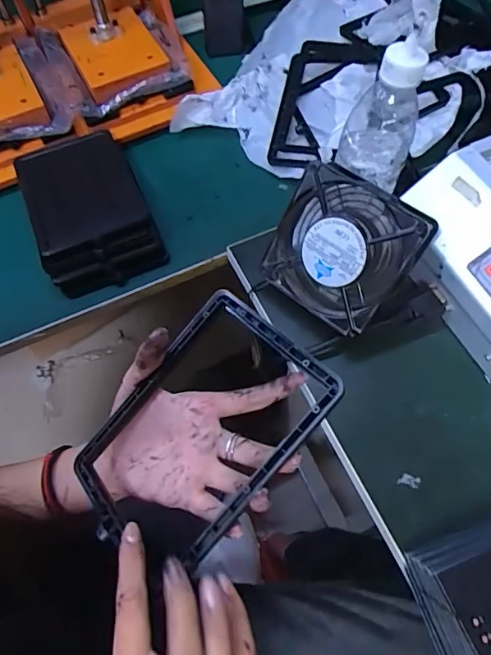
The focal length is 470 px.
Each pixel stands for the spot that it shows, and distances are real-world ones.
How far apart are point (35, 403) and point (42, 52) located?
0.891 metres

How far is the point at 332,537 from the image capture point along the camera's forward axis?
2.849ft

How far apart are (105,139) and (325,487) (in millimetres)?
801

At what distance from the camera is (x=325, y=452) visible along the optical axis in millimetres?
1158

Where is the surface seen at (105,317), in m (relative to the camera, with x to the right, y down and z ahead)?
(-0.361, -0.026, 1.203)

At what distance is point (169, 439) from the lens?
330 mm

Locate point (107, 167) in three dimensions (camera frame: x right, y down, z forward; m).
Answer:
(-0.169, -0.197, 0.572)

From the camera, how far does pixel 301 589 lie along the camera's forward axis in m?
0.530

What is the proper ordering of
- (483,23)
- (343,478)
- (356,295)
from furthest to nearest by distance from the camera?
(343,478) → (483,23) → (356,295)

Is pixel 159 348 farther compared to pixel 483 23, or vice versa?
pixel 483 23

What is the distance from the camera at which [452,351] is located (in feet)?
1.576

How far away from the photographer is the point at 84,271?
48.4 centimetres

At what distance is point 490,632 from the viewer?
0.303m

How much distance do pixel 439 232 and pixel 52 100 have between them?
18.20 inches

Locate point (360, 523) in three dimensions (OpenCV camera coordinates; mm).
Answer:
(233, 396, 944)

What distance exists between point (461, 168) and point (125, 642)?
41.1 cm

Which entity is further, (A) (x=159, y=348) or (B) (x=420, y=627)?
(B) (x=420, y=627)

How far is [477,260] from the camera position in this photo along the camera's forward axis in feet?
1.227

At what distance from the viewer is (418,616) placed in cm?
50.1

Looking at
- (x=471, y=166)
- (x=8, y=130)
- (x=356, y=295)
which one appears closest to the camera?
(x=471, y=166)

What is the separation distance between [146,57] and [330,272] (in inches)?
15.00

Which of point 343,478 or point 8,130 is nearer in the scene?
point 8,130

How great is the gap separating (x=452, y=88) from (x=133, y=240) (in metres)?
0.404
